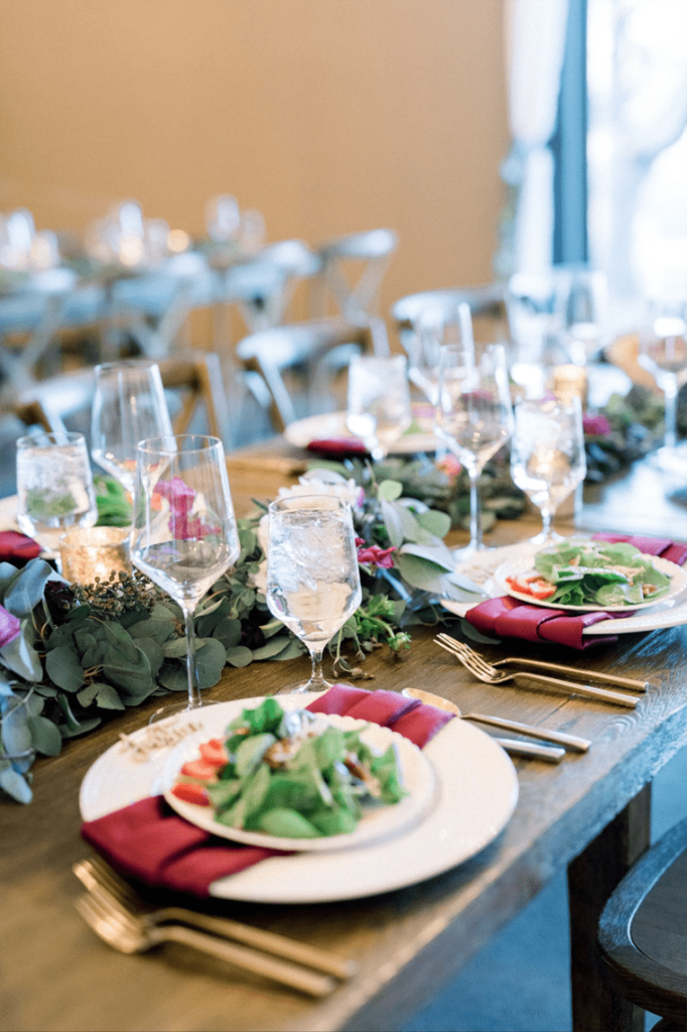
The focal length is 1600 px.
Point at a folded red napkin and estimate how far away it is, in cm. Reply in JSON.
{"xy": [212, 855], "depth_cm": 105.8}
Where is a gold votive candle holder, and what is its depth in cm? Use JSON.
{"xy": [94, 553], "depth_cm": 154.4}
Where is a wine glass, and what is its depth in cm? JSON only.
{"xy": [182, 528], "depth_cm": 128.5}
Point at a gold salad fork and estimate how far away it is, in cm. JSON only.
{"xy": [202, 922], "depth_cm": 102.0}
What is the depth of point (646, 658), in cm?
142.8
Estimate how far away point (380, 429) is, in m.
2.128
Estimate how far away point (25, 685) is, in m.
1.321
